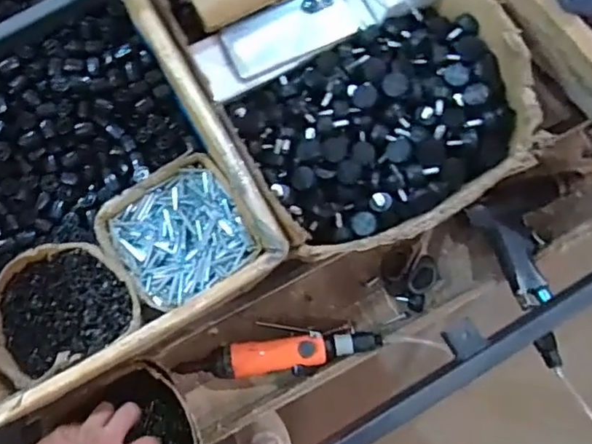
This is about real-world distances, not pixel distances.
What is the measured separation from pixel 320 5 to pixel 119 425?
1.780 ft

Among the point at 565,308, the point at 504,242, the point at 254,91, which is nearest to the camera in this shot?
the point at 565,308

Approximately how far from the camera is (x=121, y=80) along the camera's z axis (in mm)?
637

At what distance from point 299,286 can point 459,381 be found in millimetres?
289

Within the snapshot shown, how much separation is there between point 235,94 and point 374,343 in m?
0.347

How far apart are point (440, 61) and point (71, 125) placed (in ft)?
1.453

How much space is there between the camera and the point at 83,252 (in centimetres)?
61.3

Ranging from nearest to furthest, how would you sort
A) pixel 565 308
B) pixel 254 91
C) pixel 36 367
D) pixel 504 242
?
pixel 565 308, pixel 36 367, pixel 254 91, pixel 504 242

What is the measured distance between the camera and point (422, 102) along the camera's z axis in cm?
66.5

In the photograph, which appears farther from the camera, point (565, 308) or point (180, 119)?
point (180, 119)

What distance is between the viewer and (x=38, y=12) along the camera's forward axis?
1.680 ft

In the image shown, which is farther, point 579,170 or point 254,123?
point 579,170

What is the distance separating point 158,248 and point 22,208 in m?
0.169

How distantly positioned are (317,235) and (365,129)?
0.134m

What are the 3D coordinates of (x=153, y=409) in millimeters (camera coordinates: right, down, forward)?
(-169, 221, 653)

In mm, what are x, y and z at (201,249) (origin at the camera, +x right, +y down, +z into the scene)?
(-111, 32, 641)

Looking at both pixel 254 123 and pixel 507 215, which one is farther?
pixel 507 215

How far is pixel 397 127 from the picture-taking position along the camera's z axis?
0.667 metres

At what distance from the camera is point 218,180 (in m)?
0.654

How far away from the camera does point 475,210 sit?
2.551 ft

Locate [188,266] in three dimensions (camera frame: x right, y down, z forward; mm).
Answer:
(-125, 51, 637)

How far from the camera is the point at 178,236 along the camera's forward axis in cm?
64.8

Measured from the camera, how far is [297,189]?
0.628 m
